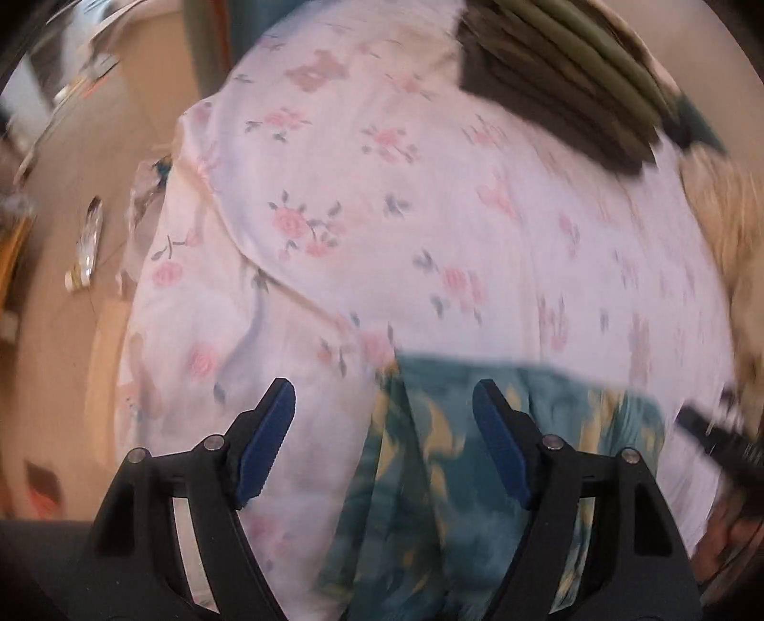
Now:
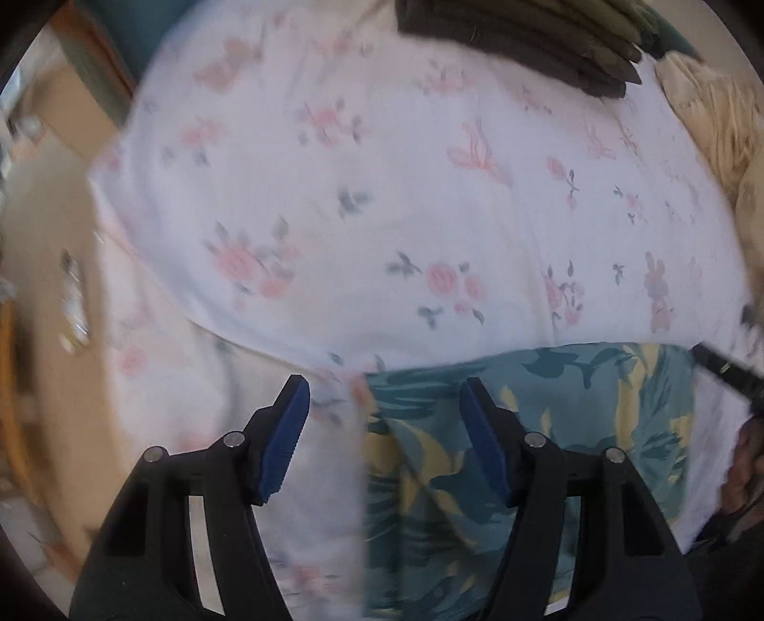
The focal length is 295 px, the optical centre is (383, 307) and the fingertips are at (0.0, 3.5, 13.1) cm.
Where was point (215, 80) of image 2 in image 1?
[304, 80]
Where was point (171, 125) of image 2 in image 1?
[259, 103]
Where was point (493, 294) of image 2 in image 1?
[493, 306]
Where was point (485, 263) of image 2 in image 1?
[491, 280]
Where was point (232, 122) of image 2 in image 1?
[311, 118]
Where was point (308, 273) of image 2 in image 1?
[349, 247]
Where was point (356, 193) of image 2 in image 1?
[400, 200]
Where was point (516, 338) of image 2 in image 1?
[507, 346]
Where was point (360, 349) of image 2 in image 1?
[377, 315]
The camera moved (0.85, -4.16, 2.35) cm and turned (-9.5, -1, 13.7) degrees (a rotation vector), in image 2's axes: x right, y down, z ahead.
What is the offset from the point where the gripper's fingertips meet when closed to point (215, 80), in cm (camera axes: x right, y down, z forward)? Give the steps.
Match in image 1: (304, 80)
Lens distortion: too large to triangulate
Estimated depth ≈ 14.7 cm
Right of the camera ≈ -12.9 cm
Down from the camera ≈ -17.4 cm
Offset = (right, down, depth) - fingertips = (-12.9, -17.4, 14.7) - (0.0, 3.5, 13.1) = (-12.9, -20.9, 1.6) cm
Would closing now pinch that exact spot? no
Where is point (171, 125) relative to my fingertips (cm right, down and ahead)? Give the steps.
Match in image 1: (259, 103)
Lens distortion: too large to triangulate
Estimated depth ≈ 13.7 cm
Right of the camera ≈ -15.0 cm
Down from the camera ≈ -12.8 cm
Offset = (right, down, depth) - fingertips = (-15.0, -12.8, 13.7) - (0.0, 3.5, 13.1) = (-15.0, -16.3, 0.6) cm
Would closing now pinch that exact spot? no
